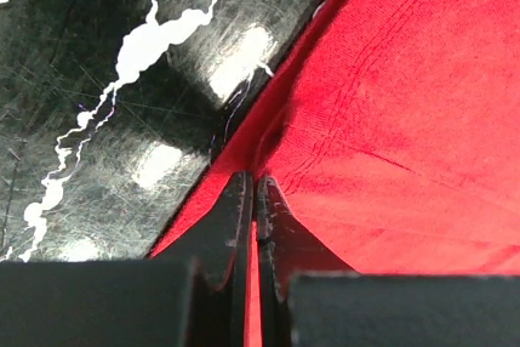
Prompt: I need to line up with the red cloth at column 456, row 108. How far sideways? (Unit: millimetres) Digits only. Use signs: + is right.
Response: +79

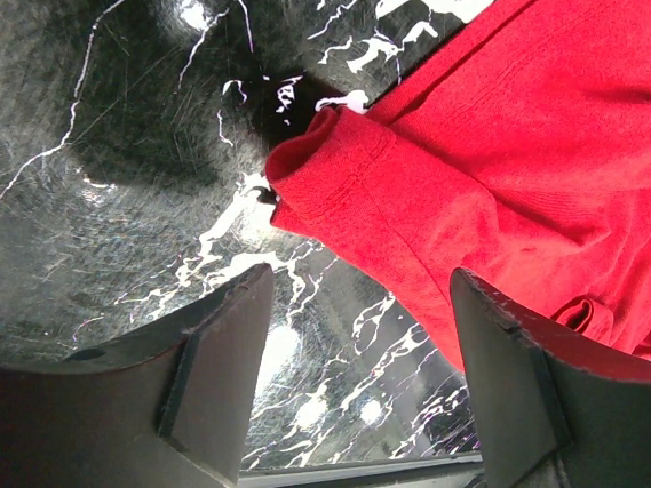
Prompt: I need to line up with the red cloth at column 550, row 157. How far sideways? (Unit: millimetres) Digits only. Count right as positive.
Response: +89

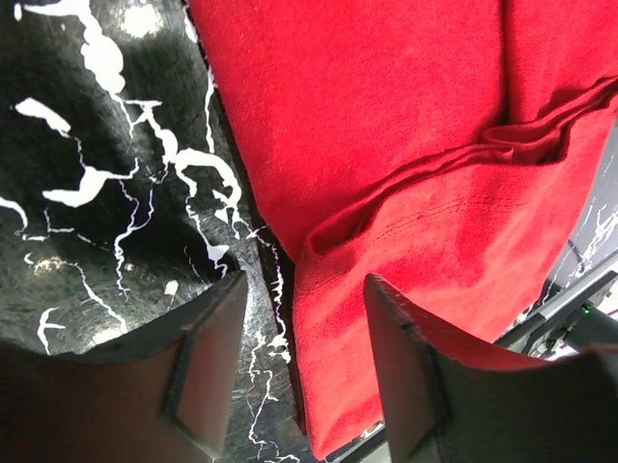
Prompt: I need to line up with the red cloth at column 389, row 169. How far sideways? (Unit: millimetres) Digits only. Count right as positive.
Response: +34

